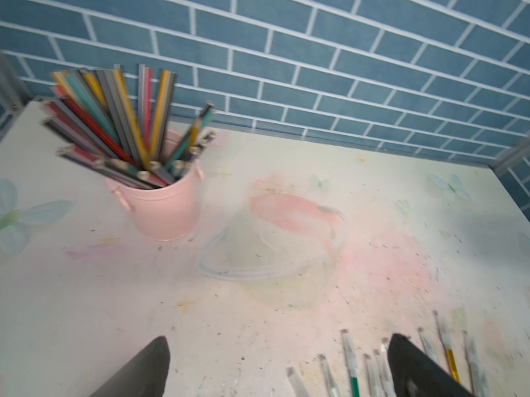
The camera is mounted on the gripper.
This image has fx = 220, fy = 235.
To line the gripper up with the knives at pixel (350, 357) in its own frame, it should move 0.097 m right and 0.213 m down.
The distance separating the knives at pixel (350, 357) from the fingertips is 0.264 m.
